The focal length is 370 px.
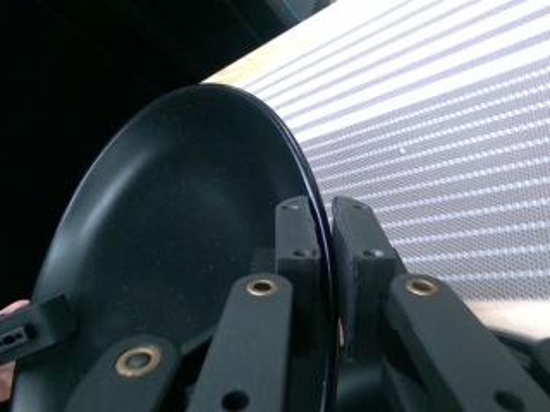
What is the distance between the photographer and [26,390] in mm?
193

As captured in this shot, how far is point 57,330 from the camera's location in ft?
0.641

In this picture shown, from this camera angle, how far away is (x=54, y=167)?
3.826ft

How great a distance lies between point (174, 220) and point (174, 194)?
0.014 m

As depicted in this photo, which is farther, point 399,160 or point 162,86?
point 162,86

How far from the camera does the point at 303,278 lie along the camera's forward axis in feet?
0.252

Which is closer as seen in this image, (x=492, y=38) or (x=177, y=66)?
(x=492, y=38)

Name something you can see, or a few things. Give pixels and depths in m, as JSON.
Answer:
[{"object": "plate", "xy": [176, 232], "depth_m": 0.194}]

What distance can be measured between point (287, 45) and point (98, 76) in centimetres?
107.4

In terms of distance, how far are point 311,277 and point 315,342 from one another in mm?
15

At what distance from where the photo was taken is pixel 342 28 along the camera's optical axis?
0.392 meters

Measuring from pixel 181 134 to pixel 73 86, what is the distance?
4.102 feet

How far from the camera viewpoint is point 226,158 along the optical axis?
0.175 m

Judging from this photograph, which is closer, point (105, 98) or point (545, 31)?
point (545, 31)

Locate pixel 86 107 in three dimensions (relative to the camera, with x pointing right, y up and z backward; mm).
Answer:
(-625, 329, -1259)

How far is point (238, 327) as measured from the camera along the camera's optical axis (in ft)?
0.198

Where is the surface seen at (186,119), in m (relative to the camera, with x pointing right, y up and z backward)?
(-0.044, 0.044, -0.189)

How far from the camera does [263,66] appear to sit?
0.476 metres
